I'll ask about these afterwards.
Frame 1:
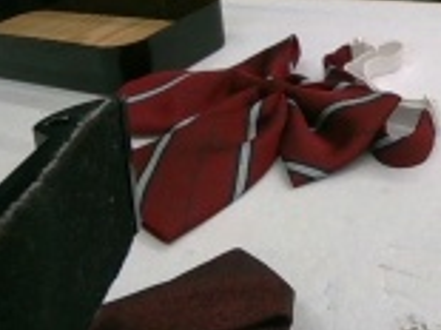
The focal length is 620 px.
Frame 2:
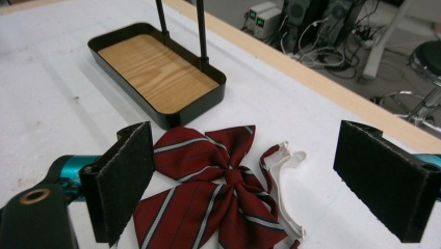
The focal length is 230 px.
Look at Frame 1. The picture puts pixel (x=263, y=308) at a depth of 15.4 centimetres.
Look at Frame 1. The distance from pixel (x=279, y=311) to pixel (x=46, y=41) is 26.1 centimetres.
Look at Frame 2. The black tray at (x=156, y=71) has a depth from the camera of 31.5 centimetres.
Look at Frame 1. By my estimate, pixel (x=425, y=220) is 21.1 centimetres from the camera.
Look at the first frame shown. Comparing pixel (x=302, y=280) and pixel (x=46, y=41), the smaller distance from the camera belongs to pixel (x=302, y=280).
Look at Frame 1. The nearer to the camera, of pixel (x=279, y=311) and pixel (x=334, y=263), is pixel (x=279, y=311).
